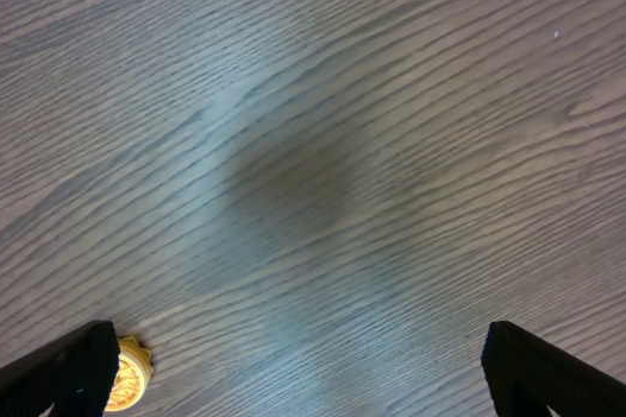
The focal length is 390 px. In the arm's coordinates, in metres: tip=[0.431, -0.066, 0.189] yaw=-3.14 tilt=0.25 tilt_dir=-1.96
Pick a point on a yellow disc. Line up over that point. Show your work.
Yellow disc: pixel (135, 368)
Going straight down, the gripper lands at: (271, 196)
Gap right in the image: about -0.100 m
Gap up in the image: about -0.123 m
Image right, in the arm's axes = (cos(yaw), sin(yaw)) = (cos(-3.14), sin(-3.14)) = (-1.000, -0.002)
Image up, in the arm's axes = (-sin(yaw), cos(yaw)) = (0.002, -1.000)
Move = gap right * image right + gap up * image up = -0.100 * (-1.000, -0.002) + (-0.123) * (0.002, -1.000) = (0.100, 0.123) m
Target = tip + move = (0.431, -0.066) + (0.100, 0.123) = (0.531, 0.057) m
Distance to move = sqrt(0.100^2 + 0.123^2) = 0.159 m
Lined up already (within 0.02 m)? 0.159 >= 0.02, so no
